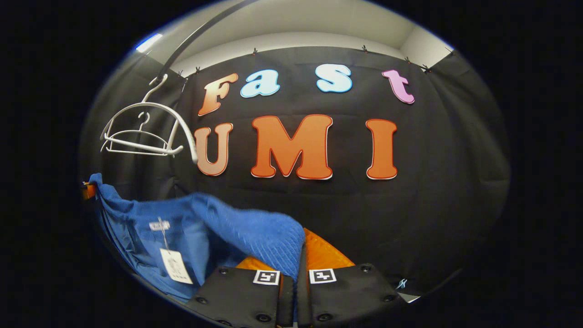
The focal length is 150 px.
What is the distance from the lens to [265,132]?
663 millimetres

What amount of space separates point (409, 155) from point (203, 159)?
1.155m

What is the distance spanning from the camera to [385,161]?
55.1cm

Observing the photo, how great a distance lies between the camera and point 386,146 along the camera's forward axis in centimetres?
54.6

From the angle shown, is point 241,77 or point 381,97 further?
point 241,77

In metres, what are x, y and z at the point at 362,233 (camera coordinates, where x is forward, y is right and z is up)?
(0.581, 0.340, -0.368)

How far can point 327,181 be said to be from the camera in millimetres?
620

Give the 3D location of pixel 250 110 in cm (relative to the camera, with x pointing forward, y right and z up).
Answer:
(68.4, -22.2, 34.1)

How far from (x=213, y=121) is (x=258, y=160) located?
0.427m

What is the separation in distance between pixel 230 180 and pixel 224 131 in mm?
308

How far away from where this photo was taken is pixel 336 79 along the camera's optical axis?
1.917 ft

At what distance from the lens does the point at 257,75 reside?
69.1 centimetres

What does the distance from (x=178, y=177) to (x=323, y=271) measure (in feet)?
3.950

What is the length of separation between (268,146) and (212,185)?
0.471 m

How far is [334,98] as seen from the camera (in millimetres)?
586

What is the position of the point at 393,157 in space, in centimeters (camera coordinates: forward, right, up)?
(54.0, 45.7, 5.1)

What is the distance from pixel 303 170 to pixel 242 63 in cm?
94.3

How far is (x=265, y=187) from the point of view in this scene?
2.269 feet

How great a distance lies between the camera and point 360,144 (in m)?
0.572
